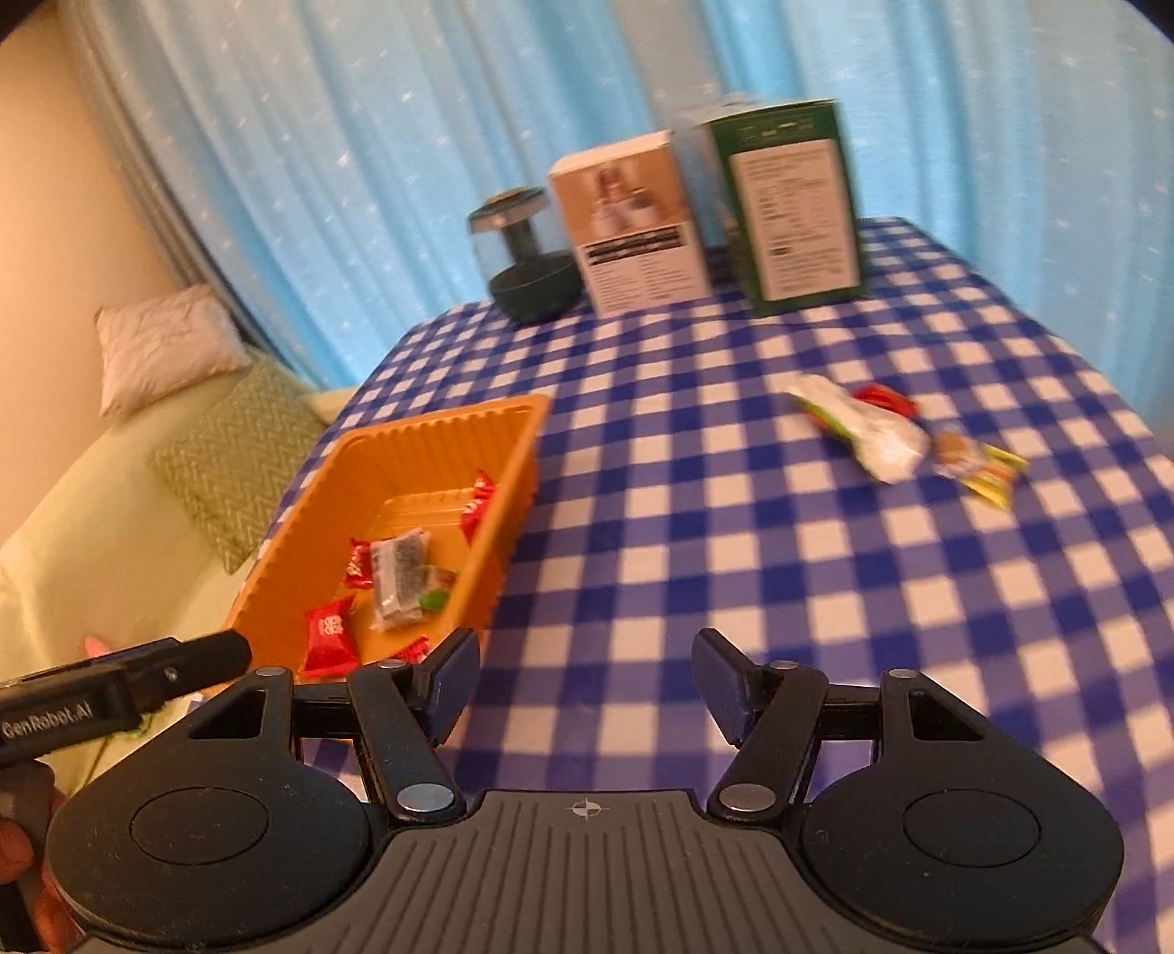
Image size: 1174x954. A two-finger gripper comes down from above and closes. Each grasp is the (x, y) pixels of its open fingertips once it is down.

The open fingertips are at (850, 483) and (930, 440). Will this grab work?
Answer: Yes

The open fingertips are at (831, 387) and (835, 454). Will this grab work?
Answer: No

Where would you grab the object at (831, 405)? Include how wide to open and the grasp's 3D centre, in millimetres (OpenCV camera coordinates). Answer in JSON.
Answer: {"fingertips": [[792, 440], [872, 398]], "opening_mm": 76, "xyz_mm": [176, -63, 360]}

